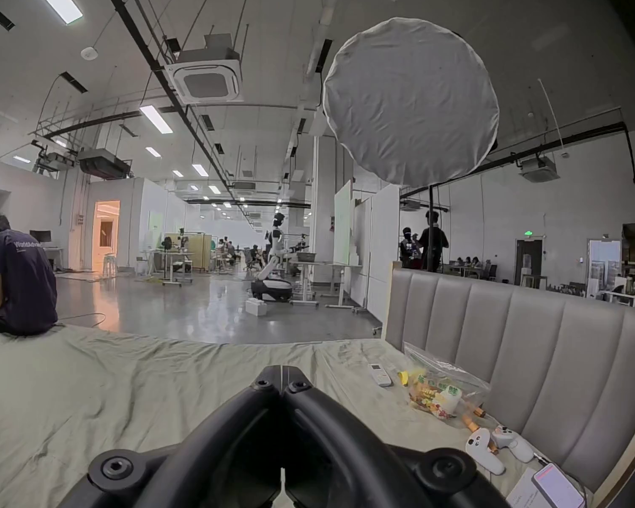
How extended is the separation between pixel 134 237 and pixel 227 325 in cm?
517.1

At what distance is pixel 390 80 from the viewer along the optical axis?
0.865 m

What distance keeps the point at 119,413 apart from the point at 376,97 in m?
1.463

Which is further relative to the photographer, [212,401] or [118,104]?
[118,104]

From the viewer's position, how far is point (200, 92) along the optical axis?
2.783 m

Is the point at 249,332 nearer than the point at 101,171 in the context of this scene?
Yes

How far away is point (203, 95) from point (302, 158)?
4380mm

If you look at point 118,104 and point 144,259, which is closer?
point 118,104

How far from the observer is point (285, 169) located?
24.719 feet

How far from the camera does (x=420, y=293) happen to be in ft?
2.879

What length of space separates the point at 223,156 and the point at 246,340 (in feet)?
22.773

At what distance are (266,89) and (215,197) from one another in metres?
3.668

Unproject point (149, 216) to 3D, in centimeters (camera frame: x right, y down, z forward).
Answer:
(-496.2, -120.3, 591.3)

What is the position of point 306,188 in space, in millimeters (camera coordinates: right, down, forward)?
(-320, -2068, 7350)

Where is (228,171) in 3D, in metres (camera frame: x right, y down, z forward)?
(-2.880, -2.810, 7.331)

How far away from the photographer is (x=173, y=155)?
6.383m

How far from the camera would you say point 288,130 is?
6.580m

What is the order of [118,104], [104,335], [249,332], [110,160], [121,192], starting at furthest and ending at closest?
[121,192]
[110,160]
[118,104]
[249,332]
[104,335]

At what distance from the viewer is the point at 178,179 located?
6803 mm

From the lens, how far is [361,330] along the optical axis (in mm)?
2789

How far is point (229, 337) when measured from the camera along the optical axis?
2.234 m

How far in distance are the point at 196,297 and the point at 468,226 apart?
8645 mm

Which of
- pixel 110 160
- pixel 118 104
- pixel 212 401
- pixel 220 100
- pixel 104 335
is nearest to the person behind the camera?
pixel 212 401
